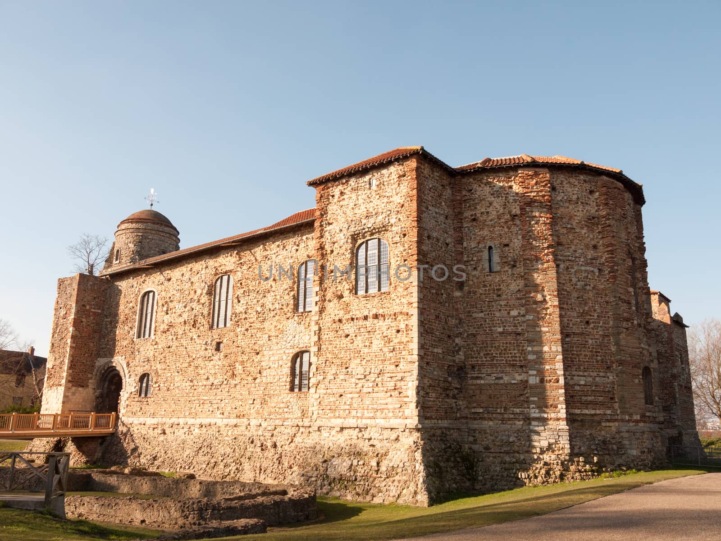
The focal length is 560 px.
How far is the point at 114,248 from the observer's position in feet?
112

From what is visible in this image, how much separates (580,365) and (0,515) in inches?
518

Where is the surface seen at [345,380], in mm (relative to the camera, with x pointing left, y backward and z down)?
(399, -15297, 2987)

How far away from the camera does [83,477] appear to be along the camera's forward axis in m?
17.6

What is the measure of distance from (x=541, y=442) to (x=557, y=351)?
2357 millimetres

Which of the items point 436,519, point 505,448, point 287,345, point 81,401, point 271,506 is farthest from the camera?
point 81,401

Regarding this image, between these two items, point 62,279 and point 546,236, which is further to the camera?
point 62,279

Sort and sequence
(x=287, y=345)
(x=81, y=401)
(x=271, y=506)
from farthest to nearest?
(x=81, y=401) → (x=287, y=345) → (x=271, y=506)

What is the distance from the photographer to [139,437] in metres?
21.9

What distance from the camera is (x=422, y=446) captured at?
13.5 meters

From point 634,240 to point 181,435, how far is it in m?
16.8

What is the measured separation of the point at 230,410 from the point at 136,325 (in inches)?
293

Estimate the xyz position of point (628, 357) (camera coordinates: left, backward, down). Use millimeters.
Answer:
(-7373, -15438, 2383)

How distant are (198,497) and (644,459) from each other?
11909mm

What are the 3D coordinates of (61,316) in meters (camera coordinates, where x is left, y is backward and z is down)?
(13.84, -25.97, 2.11)

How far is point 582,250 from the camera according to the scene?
52.1 feet

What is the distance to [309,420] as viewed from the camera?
1650 centimetres

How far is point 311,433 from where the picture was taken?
1556 cm

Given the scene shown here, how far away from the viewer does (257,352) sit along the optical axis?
18969 millimetres

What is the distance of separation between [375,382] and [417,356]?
56.4 inches

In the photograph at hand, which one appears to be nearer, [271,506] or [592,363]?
[271,506]

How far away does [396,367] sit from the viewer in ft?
47.3

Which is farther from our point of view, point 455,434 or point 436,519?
point 455,434
